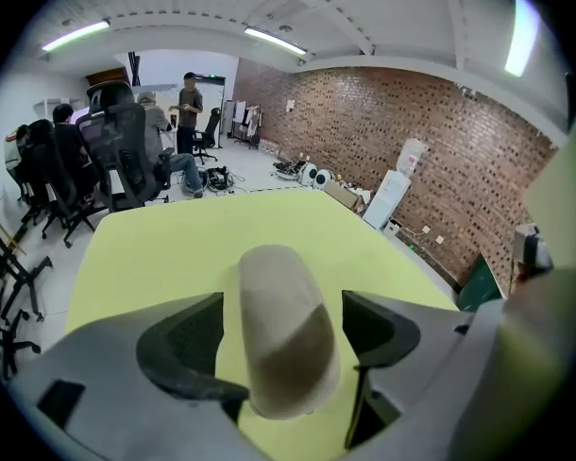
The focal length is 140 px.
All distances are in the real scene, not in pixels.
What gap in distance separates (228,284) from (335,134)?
10.056 feet

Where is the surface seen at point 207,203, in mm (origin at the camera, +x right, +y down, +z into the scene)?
(-179, -59, 286)

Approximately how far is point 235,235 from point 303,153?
134.96 inches

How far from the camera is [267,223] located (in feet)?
0.901

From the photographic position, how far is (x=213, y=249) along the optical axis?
0.198 metres

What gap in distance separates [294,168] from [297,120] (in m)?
1.414

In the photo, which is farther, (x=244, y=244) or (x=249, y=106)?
(x=249, y=106)

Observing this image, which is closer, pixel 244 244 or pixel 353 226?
pixel 244 244

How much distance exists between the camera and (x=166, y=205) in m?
0.250

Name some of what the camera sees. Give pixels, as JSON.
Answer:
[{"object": "case", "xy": [289, 356]}, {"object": "brick wall", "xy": [405, 122]}]

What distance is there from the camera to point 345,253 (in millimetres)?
255

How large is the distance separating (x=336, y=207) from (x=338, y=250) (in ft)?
0.613

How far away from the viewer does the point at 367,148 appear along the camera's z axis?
6.517ft

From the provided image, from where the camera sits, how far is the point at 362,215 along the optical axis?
2.123 meters

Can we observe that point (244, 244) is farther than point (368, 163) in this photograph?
No

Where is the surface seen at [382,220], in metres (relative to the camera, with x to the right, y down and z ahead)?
(1.366, -0.134, 1.840)

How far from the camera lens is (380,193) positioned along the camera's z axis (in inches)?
70.13

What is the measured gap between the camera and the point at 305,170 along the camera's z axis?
7.967 ft
